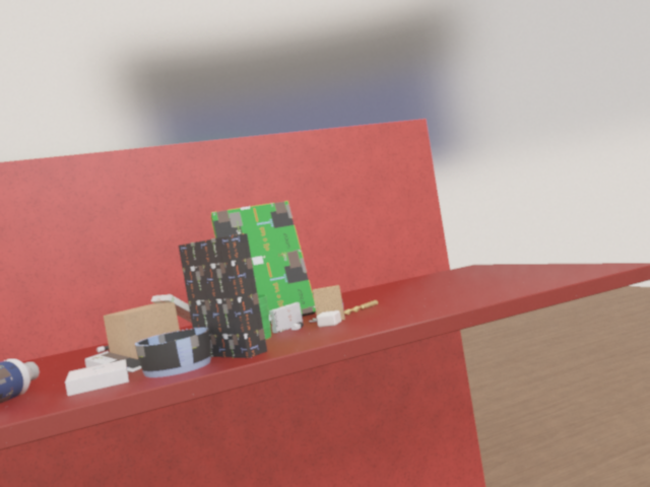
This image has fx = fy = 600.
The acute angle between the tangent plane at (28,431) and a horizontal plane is 90°.
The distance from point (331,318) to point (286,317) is 10 centimeters.
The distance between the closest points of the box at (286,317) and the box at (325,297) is 4 centimeters.
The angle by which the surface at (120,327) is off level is 89°.
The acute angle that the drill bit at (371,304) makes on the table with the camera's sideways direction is 48°.
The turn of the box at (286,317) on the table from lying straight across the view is 52°.
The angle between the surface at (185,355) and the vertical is 6°.
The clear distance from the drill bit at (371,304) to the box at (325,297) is 2 centimeters.
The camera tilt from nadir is 88°.
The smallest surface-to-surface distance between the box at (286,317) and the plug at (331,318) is 4 centimeters.
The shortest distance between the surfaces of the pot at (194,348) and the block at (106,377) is 2 centimeters.
